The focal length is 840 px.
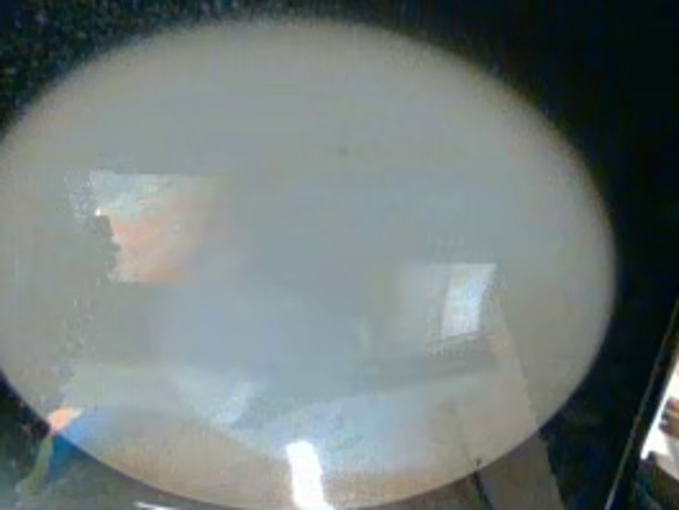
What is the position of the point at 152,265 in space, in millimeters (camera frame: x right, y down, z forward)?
(-17, 1, 75)

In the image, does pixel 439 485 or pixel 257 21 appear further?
pixel 439 485

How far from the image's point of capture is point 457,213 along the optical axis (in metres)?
0.073

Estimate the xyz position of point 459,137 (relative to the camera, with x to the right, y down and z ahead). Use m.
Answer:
(0.010, -0.010, 0.069)

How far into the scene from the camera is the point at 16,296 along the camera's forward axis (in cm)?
7.6

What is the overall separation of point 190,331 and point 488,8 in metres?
0.040

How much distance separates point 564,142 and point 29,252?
0.048 meters

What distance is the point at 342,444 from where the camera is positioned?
0.089 meters

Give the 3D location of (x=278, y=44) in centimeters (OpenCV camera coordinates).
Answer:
(-0.5, -1.7, 6.5)

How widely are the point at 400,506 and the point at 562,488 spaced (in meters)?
0.018

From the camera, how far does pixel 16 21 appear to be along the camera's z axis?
2.48 inches

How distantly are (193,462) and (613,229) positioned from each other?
0.162 feet

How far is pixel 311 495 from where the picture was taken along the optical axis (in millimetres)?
94

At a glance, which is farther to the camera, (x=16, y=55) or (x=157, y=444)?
(x=157, y=444)

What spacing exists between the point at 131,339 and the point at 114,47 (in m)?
0.029

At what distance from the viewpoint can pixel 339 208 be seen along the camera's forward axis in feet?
0.239

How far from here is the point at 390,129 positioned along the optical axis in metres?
0.069

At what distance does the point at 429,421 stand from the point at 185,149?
0.125 ft

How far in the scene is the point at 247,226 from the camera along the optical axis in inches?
2.89

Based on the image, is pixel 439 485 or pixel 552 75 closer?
pixel 552 75

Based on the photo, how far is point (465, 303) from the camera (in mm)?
79
